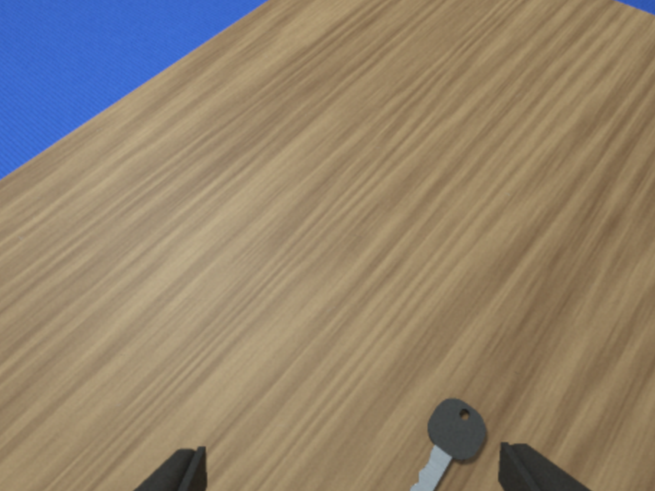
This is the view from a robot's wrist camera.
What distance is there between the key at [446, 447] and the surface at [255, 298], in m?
approximately 0.097 m
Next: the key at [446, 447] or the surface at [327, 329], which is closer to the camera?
the key at [446, 447]
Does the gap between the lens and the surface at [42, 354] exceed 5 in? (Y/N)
Y
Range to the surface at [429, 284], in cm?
approximately 19.6 cm
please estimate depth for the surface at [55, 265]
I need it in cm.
approximately 20.8 cm
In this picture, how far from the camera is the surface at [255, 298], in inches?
approximately 7.7 in
